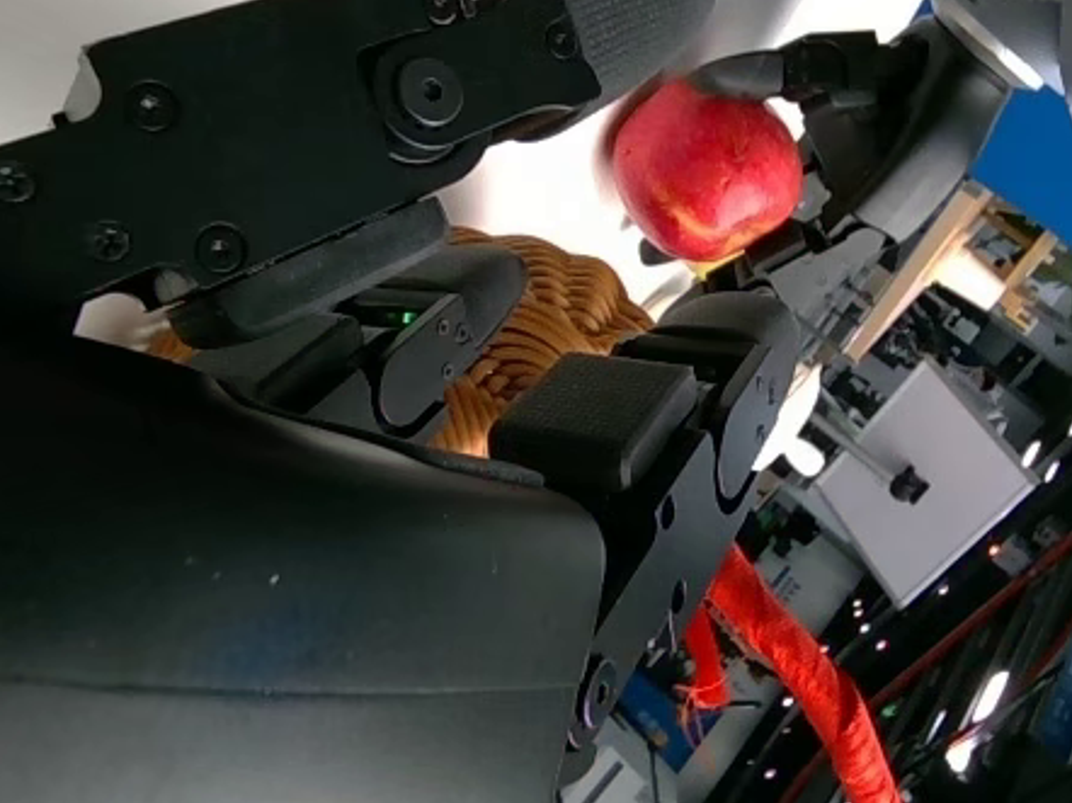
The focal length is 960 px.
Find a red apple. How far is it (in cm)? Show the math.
Location: (704, 166)
Edge pixels: (628, 216), (777, 116)
Size in the image = sqrt((777 - 628)^2 + (216 - 116)^2) = 179 px
Physical size ≈ 7.5 cm
Distance from the camera = focal length * physical size / size in the image = 960 * 7.5 / 179 = 40.2 cm
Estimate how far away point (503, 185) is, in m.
0.362
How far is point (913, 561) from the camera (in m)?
1.728
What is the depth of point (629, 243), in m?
0.531
